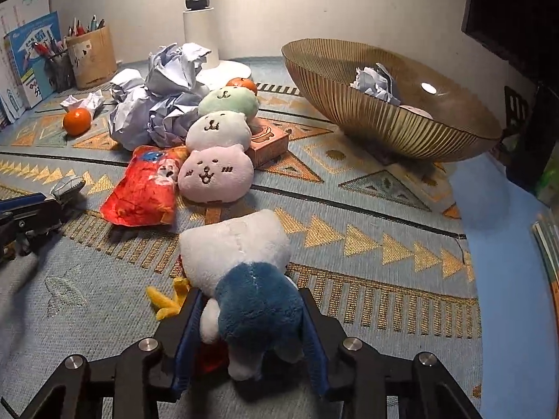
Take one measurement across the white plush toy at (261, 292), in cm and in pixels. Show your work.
Real size ~ 3.9 cm
Opposite edges: (205, 307), (294, 284)
Size in pixels = sqrt((294 - 205)**2 + (307 - 284)**2) = 92 px
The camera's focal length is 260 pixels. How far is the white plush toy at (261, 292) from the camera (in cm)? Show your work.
Depth = focal length * real size / size in pixels = 260 * 3.9 / 92 = 11.0 cm
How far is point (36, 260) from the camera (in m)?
0.154
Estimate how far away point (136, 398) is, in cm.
5.2
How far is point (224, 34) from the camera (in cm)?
34.4
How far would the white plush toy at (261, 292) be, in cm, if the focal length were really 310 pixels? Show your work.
Depth = focal length * real size / size in pixels = 310 * 3.9 / 92 = 13.1 cm
